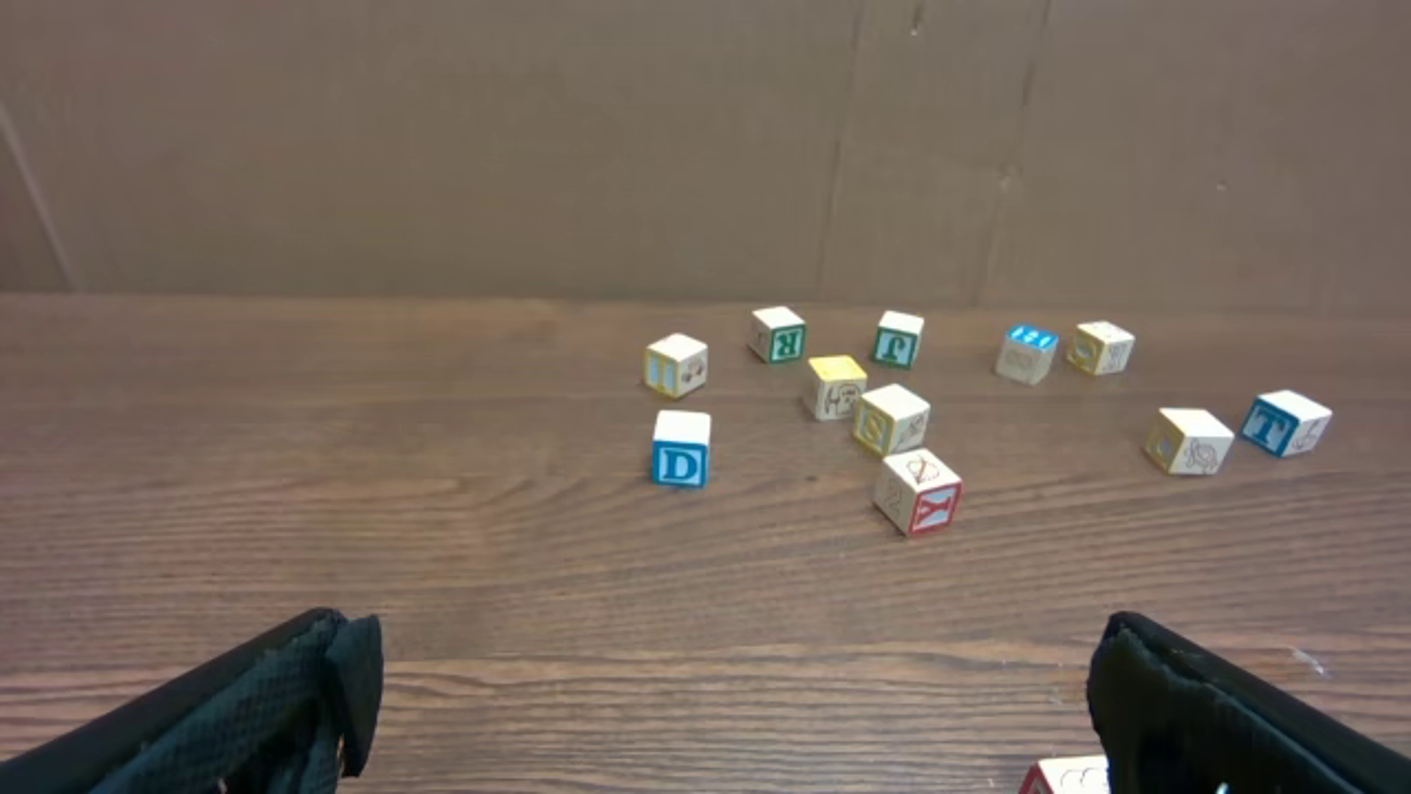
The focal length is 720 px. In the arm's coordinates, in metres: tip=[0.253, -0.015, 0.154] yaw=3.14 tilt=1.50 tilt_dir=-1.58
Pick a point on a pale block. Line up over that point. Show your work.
Pale block: at (918, 484)
Spot straight below the gripper: below the image
Error right in the image ≈ 0.113 m
Error up in the image ≈ 0.223 m
Image right, in the arm's axes = (cos(yaw), sin(yaw)) = (cos(3.14), sin(3.14)) = (-1.000, 0.002)
Image up, in the arm's axes = (-sin(yaw), cos(yaw)) = (-0.002, -1.000)
Move = error right × image right + error up × image up = 0.113 × (-1.000, 0.002) + 0.223 × (-0.002, -1.000) = (-0.113, -0.223) m
New position = tip + move = (0.253, -0.015) + (-0.113, -0.223) = (0.140, -0.238) m
Length of the move = √((-0.113)² + (-0.223)²) = 0.250 m
Lined up before moving (within 0.02 m)? 0.250 ≥ 0.02, so no
